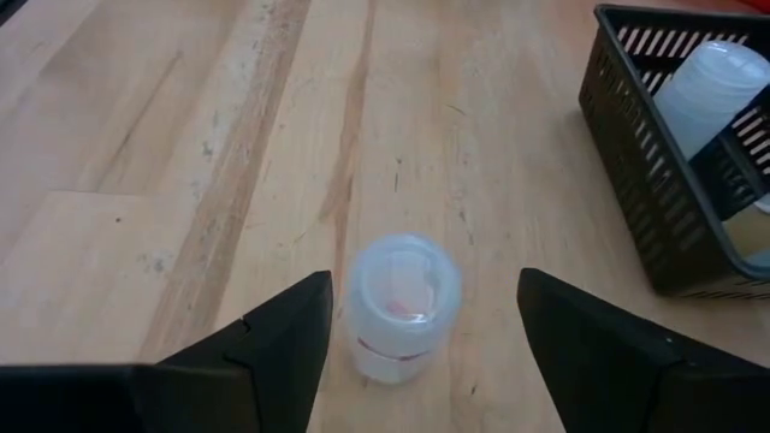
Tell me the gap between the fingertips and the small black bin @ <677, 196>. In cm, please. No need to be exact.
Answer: roughly 11 centimetres
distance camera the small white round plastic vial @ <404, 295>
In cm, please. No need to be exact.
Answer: I'd estimate 11 centimetres.
